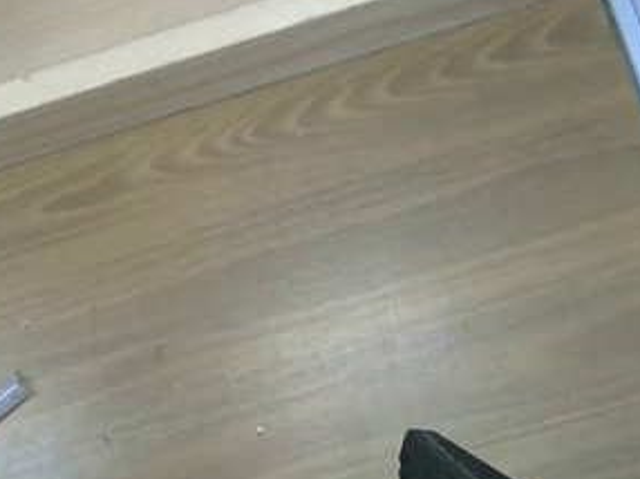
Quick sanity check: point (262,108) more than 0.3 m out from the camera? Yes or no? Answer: Yes
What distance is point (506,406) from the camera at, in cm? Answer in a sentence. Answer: Point (506,406) lies at roughly 40.3 cm from the camera.
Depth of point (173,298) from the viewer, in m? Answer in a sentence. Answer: Relative to the camera, point (173,298) sits at a depth of 0.412 m.
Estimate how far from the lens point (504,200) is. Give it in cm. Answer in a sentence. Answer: The camera is separated from point (504,200) by 42.6 cm.
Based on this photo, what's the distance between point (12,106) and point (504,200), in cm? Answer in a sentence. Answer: The distance separating point (12,106) and point (504,200) is roughly 22.7 cm.
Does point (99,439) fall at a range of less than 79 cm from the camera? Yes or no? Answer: Yes
